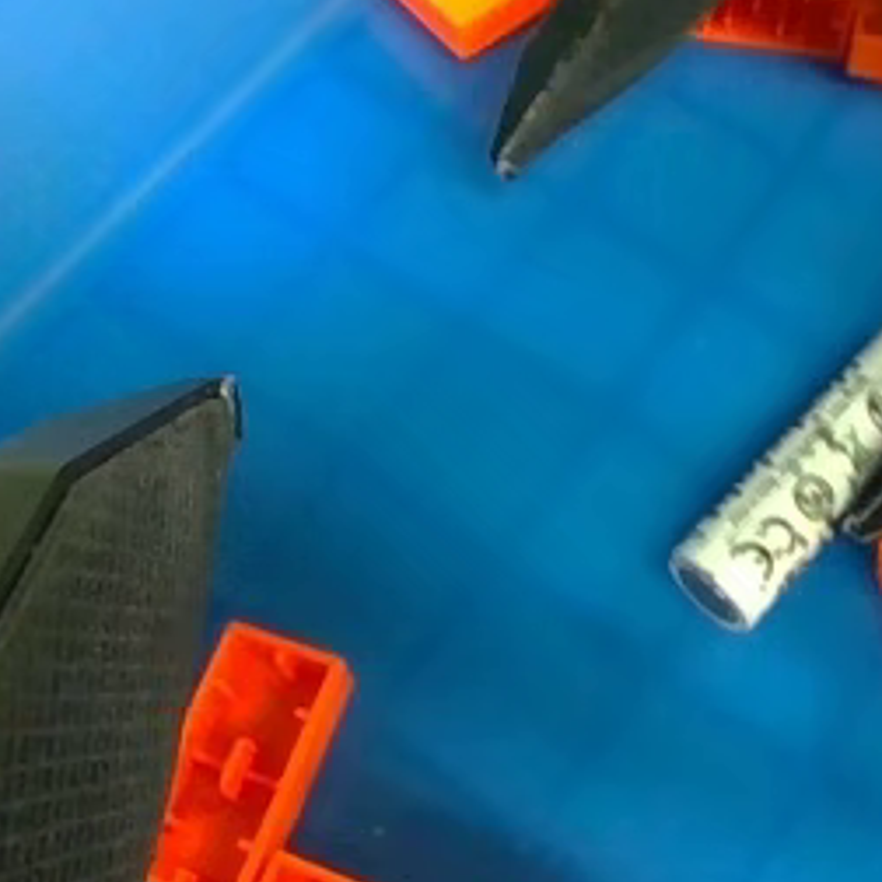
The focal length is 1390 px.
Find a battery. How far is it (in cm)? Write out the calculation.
Location: (775, 523)
Endpoints: (784, 438), (853, 503)
Size in pixels = sqrt((853 - 784)^2 + (503 - 438)^2) = 95 px
Actual size: about 1.2 cm
Distance from the camera = focal length * actual size / size in pixels = 1390 * 1.2 / 95 = 17.6 cm
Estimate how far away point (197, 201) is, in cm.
21.4
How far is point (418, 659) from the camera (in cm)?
17.9
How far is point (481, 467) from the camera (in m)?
0.193
